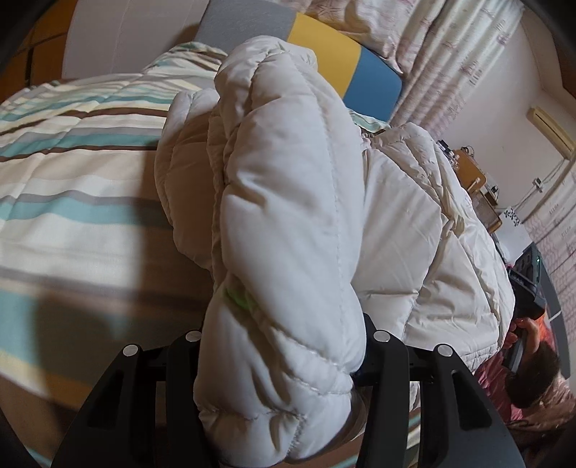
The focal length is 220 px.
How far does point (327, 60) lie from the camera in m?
0.762

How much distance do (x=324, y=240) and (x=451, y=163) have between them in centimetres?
216.9

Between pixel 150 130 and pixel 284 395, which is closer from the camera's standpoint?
pixel 284 395

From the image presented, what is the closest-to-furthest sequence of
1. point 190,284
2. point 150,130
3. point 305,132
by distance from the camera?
point 305,132
point 190,284
point 150,130

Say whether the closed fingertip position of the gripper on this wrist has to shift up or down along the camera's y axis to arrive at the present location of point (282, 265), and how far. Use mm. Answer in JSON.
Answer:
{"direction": "up", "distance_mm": 28}

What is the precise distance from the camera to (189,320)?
11.7 cm

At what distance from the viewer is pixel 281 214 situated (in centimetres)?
6.3

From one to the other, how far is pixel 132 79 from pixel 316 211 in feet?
1.485

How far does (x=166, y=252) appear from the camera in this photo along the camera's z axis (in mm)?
135

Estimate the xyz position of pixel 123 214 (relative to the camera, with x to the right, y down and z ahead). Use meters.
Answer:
(-0.126, -0.019, 0.134)

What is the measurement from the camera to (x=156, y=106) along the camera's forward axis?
22.4 cm

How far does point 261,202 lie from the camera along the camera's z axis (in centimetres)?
6.4

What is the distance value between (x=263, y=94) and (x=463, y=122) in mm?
2393

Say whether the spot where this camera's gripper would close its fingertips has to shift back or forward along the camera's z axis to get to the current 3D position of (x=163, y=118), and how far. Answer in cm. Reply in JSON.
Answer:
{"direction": "forward", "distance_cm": 8.5}

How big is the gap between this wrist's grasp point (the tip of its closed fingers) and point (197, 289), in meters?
0.058

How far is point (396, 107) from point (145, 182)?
4.749 feet

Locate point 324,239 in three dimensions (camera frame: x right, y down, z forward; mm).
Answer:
(11, 0, 65)

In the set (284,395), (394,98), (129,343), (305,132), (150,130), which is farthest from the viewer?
(394,98)

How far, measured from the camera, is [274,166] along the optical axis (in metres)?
0.065

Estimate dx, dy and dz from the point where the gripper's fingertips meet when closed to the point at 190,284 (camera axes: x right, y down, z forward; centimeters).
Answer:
(-6.3, -0.6, 0.0)

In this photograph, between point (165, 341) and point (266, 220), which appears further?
point (165, 341)

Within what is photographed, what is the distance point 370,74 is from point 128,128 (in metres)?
1.170

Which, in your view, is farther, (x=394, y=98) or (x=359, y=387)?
(x=394, y=98)

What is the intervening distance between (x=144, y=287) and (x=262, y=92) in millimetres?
125

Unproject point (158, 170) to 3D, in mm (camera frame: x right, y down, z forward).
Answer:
(-95, -50, 135)

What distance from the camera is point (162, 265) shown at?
129 millimetres

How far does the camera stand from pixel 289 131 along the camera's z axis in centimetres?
6.8
